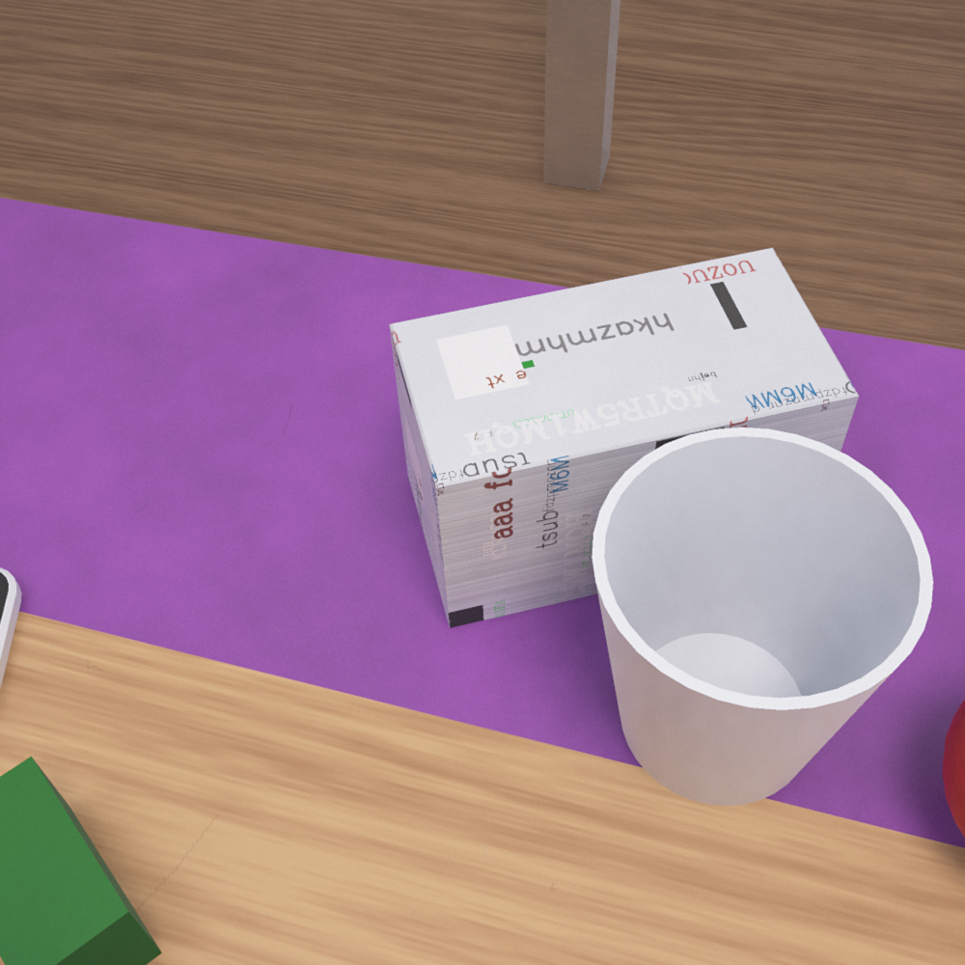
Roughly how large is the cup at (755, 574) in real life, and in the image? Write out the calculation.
Physical size ≈ 9.7 cm
Opposite edges: (620, 719), (860, 464)
Size in the image = sqrt((860 - 620)^2 + (719 - 464)^2) = 350 px
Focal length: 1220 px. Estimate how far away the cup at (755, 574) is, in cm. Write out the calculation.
Depth = focal length * physical size / size in the image = 1220 * 9.7 / 350 = 33.8 cm
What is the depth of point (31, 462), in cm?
44.2
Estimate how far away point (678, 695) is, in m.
0.292
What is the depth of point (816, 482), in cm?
33.1
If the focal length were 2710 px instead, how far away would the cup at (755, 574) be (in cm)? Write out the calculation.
Depth = focal length * physical size / size in the image = 2710 * 9.7 / 350 = 75.1 cm
